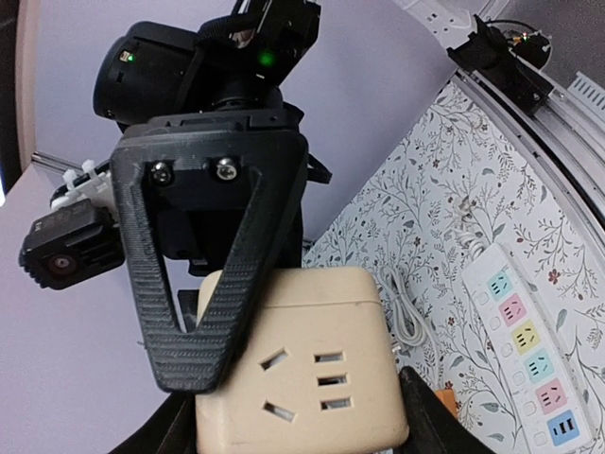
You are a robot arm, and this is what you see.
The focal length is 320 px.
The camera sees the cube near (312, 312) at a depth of 3 in.
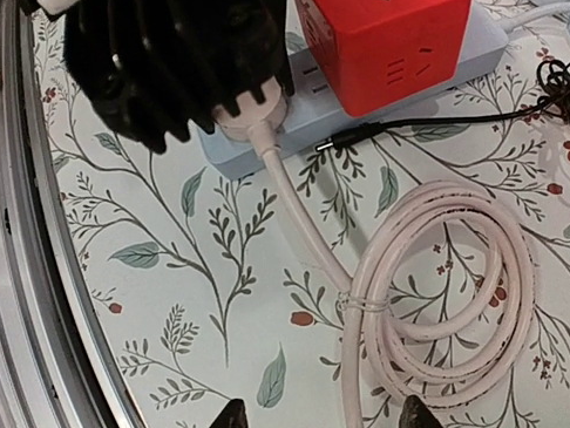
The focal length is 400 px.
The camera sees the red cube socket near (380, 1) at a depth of 5 in.
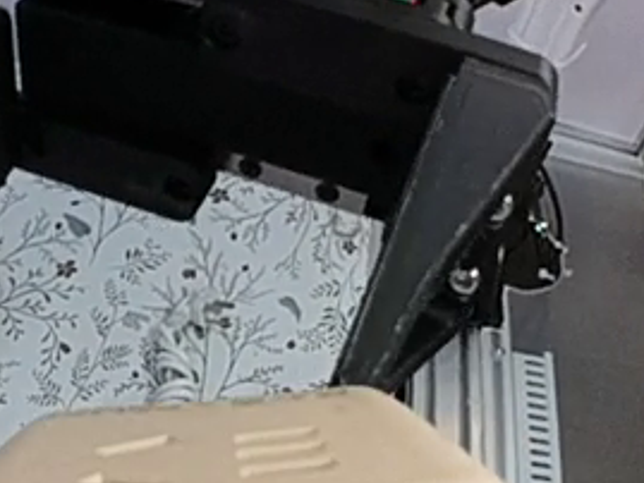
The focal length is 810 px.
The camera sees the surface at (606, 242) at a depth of 32 in.
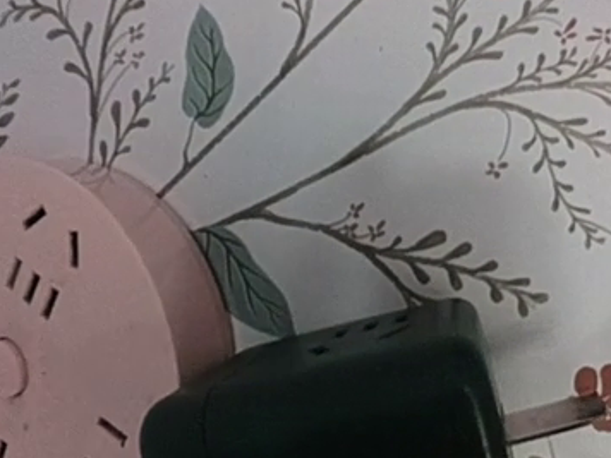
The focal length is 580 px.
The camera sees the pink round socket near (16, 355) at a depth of 5 in.
